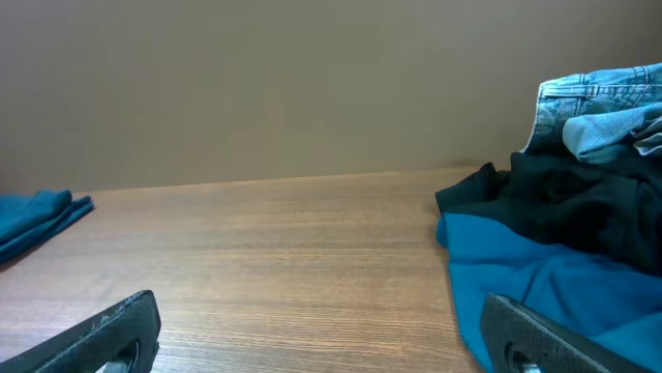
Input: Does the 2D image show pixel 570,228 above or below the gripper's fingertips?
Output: above
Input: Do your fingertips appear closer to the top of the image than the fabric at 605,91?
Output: no
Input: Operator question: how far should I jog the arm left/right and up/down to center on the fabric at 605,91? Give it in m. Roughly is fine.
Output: 0.28 right, 0.02 up
